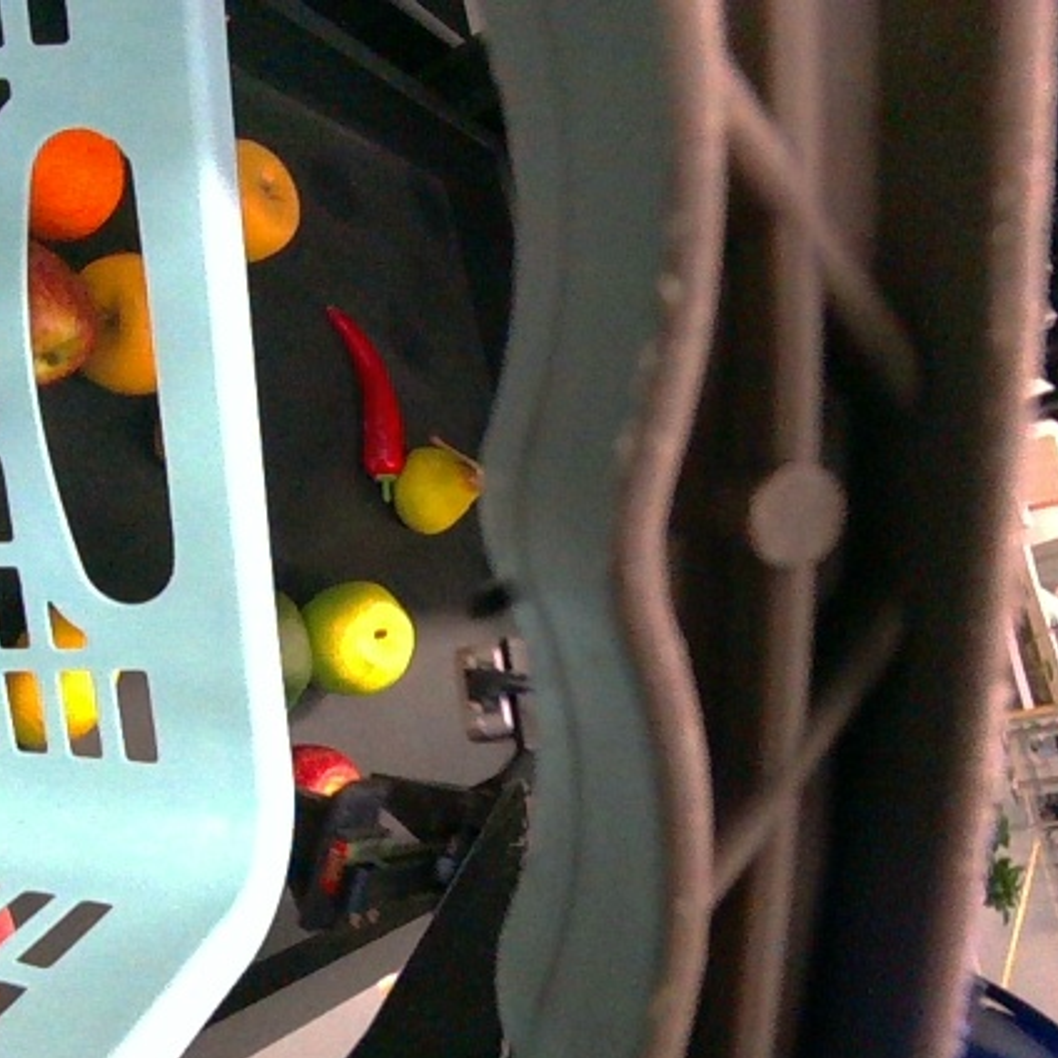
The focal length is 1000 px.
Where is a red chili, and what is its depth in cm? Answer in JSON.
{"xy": [383, 417], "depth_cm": 78.2}
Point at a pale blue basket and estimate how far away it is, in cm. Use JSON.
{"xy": [155, 854], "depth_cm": 22.8}
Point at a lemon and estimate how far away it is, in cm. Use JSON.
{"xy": [440, 485], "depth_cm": 78.8}
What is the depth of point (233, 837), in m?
0.22
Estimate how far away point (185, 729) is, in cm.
22.8
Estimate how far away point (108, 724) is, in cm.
23.1
